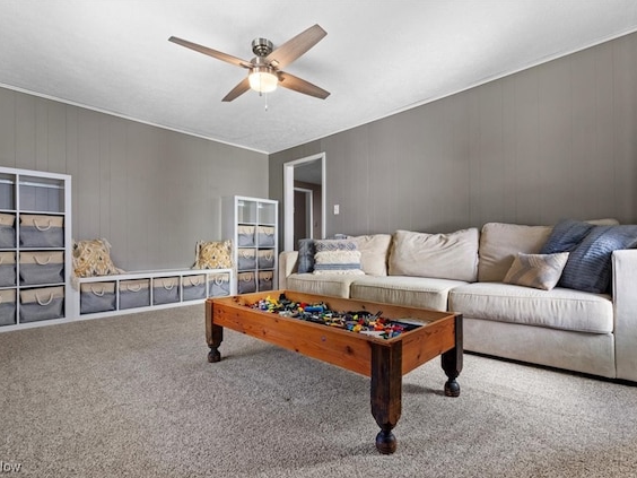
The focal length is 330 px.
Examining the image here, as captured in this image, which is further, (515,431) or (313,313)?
(313,313)

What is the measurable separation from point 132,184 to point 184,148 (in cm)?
84

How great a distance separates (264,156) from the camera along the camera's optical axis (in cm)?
527

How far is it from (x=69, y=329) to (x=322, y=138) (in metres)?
3.54

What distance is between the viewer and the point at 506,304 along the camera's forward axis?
1.99 m

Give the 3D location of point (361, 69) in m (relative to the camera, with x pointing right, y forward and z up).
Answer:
(0.37, 2.81, 1.45)

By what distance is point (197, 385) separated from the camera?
1.73 meters

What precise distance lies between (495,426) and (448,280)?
4.83ft

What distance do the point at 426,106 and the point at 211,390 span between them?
3.28m

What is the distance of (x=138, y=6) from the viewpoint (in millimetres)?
2050

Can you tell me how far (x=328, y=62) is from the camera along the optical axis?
2.70 metres

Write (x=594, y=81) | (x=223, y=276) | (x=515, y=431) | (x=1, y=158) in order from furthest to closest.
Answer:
(x=223, y=276), (x=1, y=158), (x=594, y=81), (x=515, y=431)

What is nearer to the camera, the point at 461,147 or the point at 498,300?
the point at 498,300

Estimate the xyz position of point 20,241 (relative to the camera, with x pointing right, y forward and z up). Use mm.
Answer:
(-2654, 2938, -21)

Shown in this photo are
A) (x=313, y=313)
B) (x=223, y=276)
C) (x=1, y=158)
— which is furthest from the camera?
(x=223, y=276)

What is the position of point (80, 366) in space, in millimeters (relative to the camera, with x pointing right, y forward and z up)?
(-1448, 2005, -778)

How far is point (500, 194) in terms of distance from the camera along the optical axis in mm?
2954

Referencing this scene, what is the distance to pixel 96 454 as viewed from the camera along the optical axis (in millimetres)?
1158

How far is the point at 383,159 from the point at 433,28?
1.69 metres

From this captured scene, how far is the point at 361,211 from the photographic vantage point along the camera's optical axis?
4.07 metres

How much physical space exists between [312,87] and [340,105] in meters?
1.07

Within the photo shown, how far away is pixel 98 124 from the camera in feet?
11.9

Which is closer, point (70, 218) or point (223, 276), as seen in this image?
point (70, 218)
